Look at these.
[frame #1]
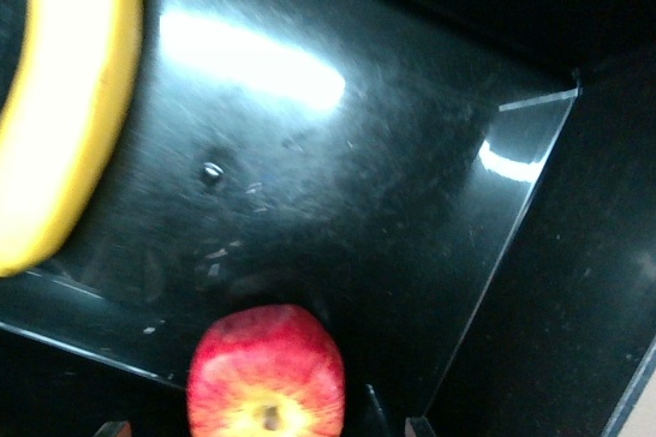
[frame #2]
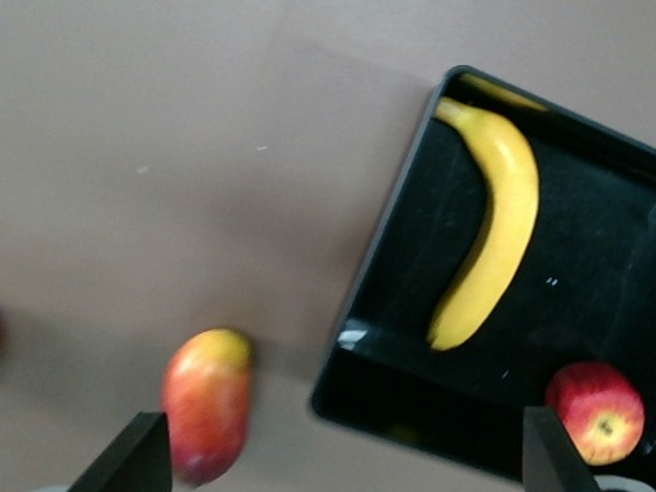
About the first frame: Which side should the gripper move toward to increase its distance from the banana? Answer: right
